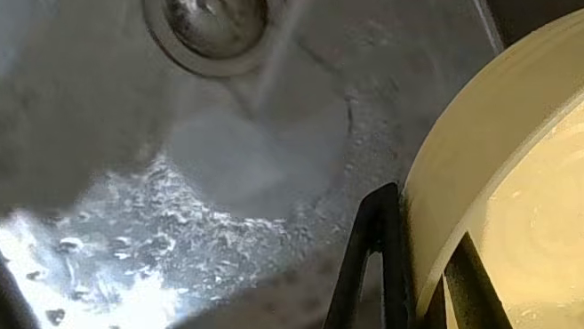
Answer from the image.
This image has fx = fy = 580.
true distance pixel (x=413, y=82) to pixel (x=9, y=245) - 0.358m
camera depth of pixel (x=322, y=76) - 0.513m
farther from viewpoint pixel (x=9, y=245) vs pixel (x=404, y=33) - Pixel (x=404, y=33)
